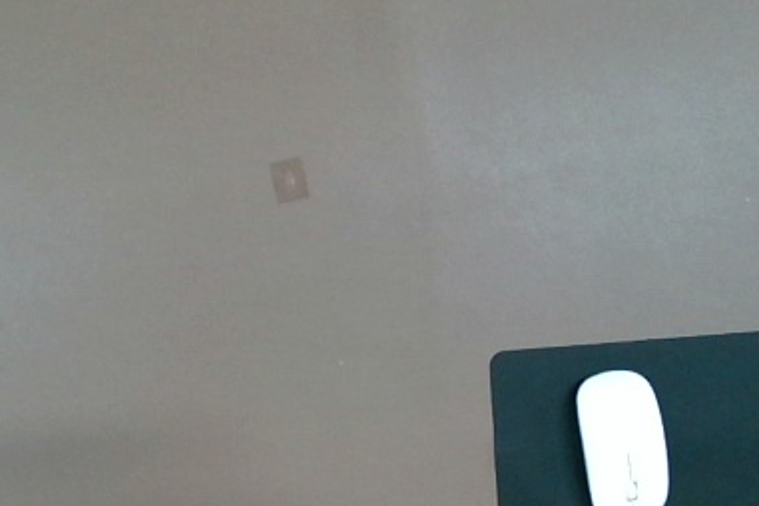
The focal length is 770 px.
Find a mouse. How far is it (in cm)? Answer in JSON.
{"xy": [620, 417], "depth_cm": 55.3}
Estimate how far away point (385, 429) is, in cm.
56.8
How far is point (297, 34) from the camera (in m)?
0.54
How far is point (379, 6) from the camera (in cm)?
53.4
